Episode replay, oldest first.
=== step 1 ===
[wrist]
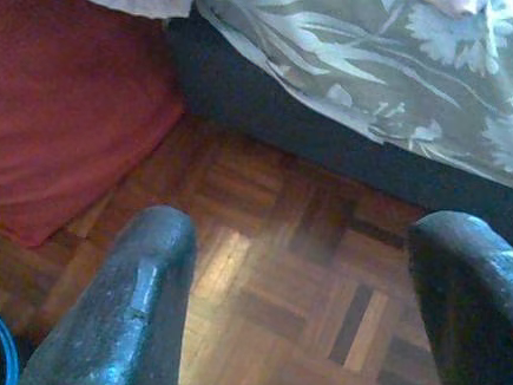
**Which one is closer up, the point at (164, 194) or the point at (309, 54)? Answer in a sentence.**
The point at (309, 54) is closest.

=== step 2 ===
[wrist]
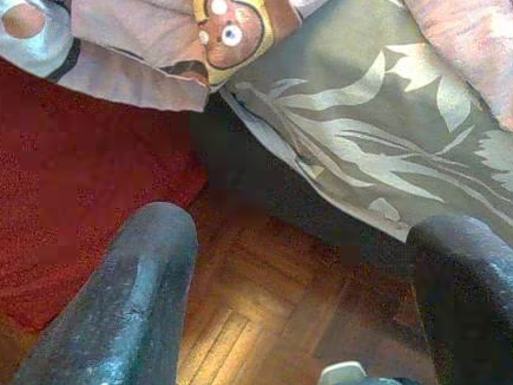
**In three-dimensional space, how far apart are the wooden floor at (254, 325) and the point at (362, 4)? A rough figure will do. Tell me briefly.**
About 472 mm.

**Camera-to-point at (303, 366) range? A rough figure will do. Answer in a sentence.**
It's roughly 647 mm from the lens.

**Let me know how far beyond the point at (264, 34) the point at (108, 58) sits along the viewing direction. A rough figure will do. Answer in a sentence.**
I'd say 94 mm.

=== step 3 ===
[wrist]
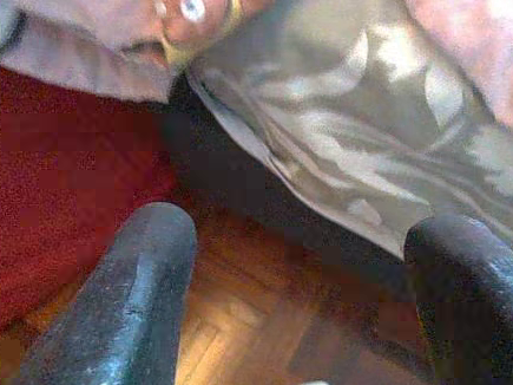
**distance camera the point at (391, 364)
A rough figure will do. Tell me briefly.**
595 mm.

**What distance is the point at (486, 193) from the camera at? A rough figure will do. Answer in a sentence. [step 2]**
It's about 385 mm away.

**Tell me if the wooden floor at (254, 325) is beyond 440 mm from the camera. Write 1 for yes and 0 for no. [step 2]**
1

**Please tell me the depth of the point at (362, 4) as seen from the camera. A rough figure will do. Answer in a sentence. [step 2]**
It's 348 mm away.

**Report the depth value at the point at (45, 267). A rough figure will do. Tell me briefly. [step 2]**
Estimated at 599 mm.

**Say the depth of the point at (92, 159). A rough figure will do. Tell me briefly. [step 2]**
Roughly 561 mm from the viewpoint.

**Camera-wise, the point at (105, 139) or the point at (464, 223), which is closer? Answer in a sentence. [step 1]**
The point at (464, 223) sits closer.

